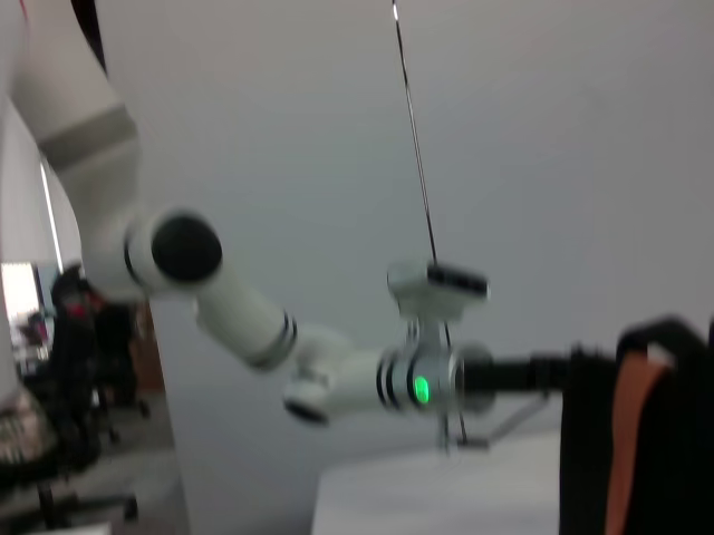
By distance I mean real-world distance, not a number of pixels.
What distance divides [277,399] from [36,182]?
314.3 cm

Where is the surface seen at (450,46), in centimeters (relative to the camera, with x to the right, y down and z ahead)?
(10.8, -28.2, 85.7)

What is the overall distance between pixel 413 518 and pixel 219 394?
328 mm

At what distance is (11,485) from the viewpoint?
2536mm

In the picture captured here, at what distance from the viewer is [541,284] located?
866mm

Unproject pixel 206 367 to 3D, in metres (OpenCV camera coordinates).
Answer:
(-0.207, 0.129, 0.892)

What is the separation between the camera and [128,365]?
3768 millimetres

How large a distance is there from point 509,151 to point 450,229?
0.123 m

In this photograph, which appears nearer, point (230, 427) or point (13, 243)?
point (230, 427)

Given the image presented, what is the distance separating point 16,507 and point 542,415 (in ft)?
8.071

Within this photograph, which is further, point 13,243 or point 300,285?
point 13,243

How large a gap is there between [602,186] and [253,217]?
0.446 metres

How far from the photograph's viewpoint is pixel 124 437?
12.077 ft

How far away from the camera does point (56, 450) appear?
2.583 metres

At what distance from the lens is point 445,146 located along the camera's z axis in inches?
33.94

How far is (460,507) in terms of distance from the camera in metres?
0.696

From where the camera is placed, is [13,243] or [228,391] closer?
[228,391]

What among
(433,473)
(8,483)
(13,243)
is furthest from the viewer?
(13,243)

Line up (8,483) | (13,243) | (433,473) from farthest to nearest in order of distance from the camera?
(13,243) → (8,483) → (433,473)

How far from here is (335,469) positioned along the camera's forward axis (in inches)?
34.38

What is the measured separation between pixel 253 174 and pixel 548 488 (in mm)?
509

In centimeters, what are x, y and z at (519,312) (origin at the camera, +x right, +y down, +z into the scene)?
(19.9, 5.6, 86.9)

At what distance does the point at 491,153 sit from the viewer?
0.861m
